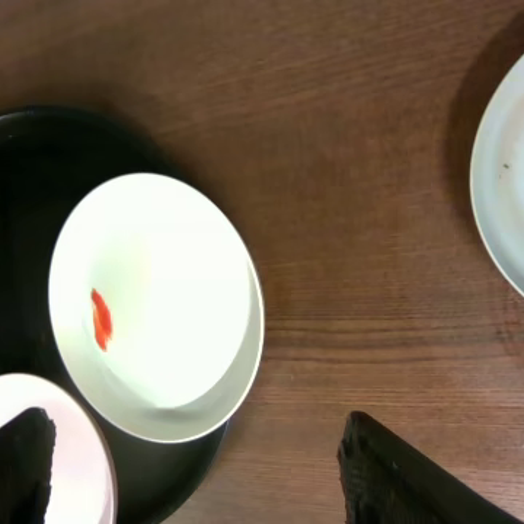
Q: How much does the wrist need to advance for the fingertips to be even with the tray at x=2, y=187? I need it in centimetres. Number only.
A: 33.6
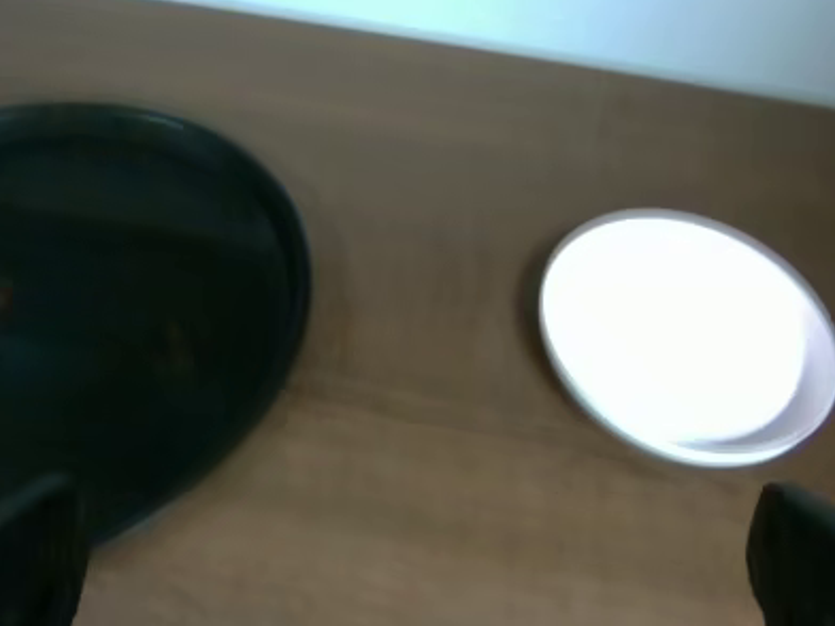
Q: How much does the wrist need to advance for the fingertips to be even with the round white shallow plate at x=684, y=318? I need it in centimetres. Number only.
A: 34.5
